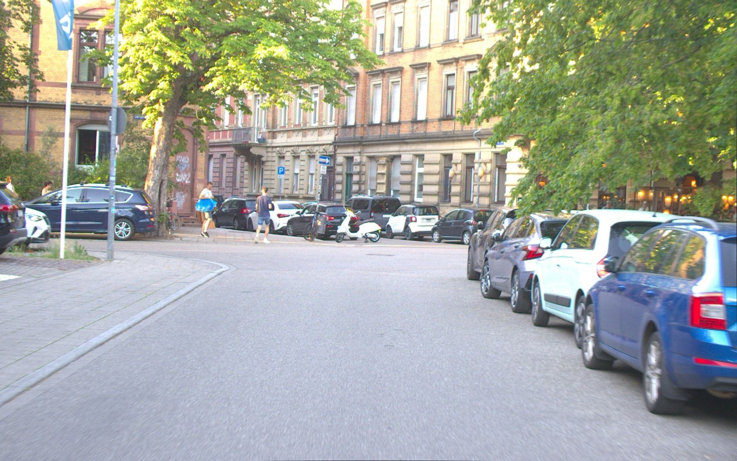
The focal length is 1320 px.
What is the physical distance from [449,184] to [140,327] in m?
46.5

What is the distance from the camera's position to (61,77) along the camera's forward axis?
51425 millimetres

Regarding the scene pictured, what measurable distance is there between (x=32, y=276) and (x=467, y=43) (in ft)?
133

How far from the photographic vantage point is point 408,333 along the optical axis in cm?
1534

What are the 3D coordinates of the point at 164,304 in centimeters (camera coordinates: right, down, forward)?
(-281, 109, 1834)

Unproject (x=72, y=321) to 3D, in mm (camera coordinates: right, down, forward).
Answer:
(-3452, 1121, 15488)

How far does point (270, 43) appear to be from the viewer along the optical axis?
144 ft

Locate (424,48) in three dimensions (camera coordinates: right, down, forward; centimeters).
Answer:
(284, -853, 6372)

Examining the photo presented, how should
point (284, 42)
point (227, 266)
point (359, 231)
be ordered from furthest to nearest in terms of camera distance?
point (359, 231) > point (284, 42) > point (227, 266)

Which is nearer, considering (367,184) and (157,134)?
(157,134)

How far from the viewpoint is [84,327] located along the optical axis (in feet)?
48.7

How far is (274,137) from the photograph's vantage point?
3140 inches

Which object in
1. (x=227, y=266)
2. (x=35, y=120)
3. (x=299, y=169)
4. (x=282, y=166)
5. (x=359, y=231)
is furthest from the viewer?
(x=282, y=166)

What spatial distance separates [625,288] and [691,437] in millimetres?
2493

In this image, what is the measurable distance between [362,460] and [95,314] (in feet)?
30.2

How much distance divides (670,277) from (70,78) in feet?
144

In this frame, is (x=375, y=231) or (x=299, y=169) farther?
(x=299, y=169)

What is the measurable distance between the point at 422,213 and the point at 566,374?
43.7m

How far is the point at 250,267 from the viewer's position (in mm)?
28154

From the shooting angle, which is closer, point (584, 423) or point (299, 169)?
point (584, 423)

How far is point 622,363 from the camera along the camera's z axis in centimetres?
1229

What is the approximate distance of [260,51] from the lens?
131 feet

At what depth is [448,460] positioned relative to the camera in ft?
26.1
